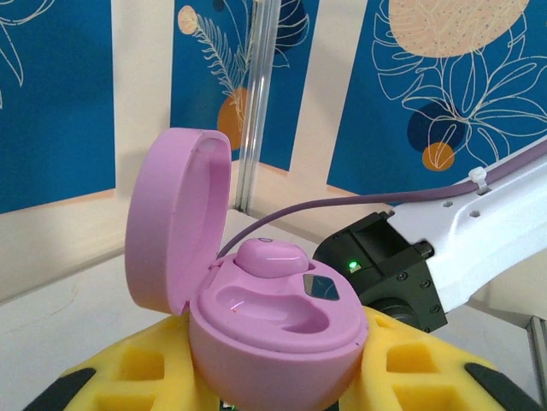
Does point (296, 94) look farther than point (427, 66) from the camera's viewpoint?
Yes

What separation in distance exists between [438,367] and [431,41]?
0.745 metres

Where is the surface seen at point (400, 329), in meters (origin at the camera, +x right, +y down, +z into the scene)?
(0.029, 0.029, 0.078)

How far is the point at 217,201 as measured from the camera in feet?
0.406

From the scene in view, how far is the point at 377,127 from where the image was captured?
0.753 metres

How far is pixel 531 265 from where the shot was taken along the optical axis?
0.654m

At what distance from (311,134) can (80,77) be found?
51.2 cm

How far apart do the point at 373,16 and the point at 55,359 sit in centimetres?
81.8

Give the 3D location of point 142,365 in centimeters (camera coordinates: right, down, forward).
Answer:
(-2.9, 3.5, 7.3)

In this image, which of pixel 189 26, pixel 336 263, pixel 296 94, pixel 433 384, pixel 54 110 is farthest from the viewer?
pixel 296 94

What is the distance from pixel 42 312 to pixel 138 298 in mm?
534

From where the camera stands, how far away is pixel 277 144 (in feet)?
2.960

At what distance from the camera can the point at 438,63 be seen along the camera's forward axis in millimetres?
662

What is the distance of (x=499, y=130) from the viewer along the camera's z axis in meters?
0.632

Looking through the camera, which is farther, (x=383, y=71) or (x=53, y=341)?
(x=383, y=71)

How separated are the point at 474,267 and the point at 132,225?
0.201 metres

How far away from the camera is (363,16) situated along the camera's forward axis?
71.4cm

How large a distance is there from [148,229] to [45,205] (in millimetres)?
570

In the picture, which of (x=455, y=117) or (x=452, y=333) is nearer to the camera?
(x=452, y=333)

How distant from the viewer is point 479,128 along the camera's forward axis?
2.129 feet

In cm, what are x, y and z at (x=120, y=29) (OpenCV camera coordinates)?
(-25.0, -28.2, 53.9)

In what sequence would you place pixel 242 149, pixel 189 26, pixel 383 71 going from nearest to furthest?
pixel 189 26, pixel 383 71, pixel 242 149

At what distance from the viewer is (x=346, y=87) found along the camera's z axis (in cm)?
76.9
